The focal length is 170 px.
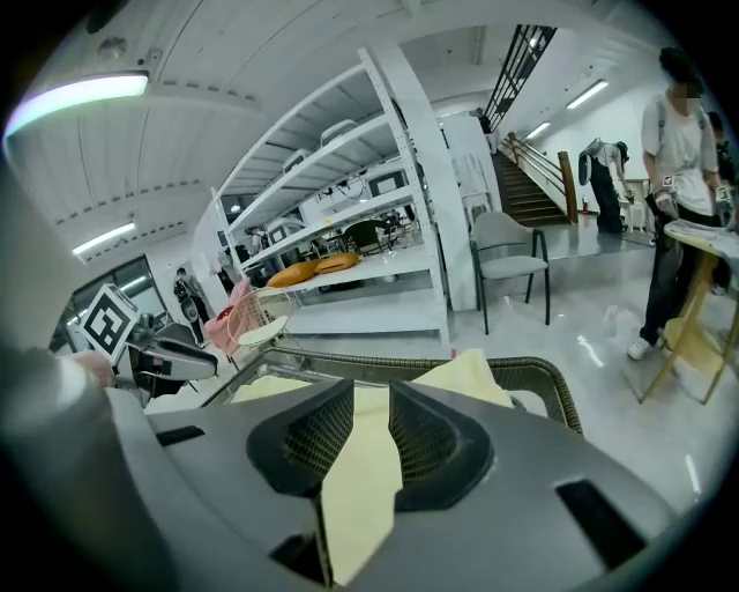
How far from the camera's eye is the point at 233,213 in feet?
14.16

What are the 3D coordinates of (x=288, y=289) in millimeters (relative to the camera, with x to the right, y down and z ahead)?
(-687, -80, 1378)

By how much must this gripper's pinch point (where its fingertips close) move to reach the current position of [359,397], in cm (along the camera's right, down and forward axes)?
(-0.7, 8.1, 11.4)

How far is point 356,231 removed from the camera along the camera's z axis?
1.71 metres

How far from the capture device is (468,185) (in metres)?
2.51

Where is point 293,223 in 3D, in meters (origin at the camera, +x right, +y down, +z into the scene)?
(-0.709, -0.701, 1.472)

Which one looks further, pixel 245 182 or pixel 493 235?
pixel 245 182

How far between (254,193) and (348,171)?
136.4 centimetres

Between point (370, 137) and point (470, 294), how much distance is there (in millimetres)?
1341

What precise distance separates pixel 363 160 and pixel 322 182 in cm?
41.5

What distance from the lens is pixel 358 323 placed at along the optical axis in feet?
4.77

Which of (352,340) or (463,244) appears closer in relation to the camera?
(463,244)

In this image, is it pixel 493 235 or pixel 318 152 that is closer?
pixel 318 152

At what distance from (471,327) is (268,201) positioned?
6.193 ft

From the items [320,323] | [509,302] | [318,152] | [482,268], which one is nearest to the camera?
[318,152]

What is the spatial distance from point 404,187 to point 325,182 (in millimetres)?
946

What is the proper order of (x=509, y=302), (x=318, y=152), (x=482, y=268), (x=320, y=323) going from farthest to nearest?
(x=320, y=323) → (x=509, y=302) → (x=482, y=268) → (x=318, y=152)

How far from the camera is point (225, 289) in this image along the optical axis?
12.332 feet

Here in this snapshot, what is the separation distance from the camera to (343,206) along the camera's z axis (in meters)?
1.61

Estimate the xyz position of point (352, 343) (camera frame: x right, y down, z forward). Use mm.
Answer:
(-152, 389, 1483)

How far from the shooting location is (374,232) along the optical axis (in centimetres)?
168.6

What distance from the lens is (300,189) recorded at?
127.4cm

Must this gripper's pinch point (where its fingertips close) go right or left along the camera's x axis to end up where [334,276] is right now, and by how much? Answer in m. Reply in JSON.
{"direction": "left", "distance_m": 0.250}

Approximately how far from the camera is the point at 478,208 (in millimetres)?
2554

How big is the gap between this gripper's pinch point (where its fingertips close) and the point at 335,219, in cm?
101.3

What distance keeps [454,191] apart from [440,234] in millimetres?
326

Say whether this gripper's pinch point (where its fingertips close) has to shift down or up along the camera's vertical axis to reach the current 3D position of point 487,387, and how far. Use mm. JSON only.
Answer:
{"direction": "down", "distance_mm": 54}
